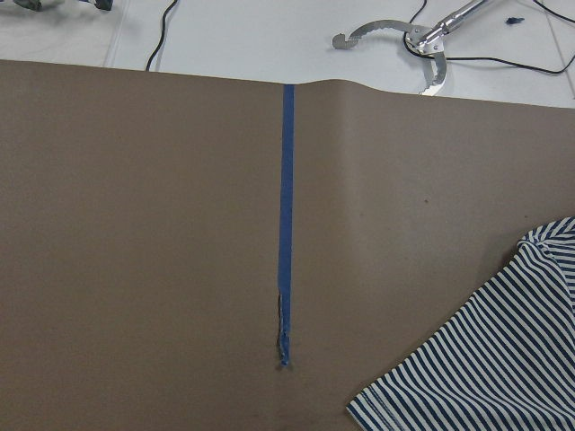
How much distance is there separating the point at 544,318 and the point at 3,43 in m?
0.65

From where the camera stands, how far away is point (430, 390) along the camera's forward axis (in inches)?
11.60

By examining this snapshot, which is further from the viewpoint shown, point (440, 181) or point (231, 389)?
point (440, 181)

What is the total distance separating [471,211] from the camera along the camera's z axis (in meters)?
0.36

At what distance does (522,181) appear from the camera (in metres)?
0.38

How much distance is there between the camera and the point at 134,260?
0.31m

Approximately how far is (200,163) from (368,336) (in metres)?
0.19

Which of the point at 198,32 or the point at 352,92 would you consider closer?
the point at 352,92

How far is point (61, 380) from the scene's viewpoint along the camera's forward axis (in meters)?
0.27

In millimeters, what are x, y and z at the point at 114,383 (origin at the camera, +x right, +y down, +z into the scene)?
(-115, 110, 276)

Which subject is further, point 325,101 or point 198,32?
point 198,32

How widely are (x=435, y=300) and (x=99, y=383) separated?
24.8cm

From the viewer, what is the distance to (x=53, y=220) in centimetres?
31.9

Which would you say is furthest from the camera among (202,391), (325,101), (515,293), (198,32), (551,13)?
(551,13)

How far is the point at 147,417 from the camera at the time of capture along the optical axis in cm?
27.0

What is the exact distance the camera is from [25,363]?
27.6 centimetres

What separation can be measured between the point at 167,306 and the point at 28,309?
0.10 m

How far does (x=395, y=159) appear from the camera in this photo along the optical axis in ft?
1.22

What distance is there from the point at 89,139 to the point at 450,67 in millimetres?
469

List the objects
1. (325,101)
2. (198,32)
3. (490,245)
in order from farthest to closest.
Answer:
(198,32) > (325,101) > (490,245)

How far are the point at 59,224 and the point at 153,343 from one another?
0.12m

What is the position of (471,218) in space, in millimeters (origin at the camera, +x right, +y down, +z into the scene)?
(157, 1, 358)

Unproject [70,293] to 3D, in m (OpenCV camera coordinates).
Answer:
(-0.155, 0.054, 0.298)
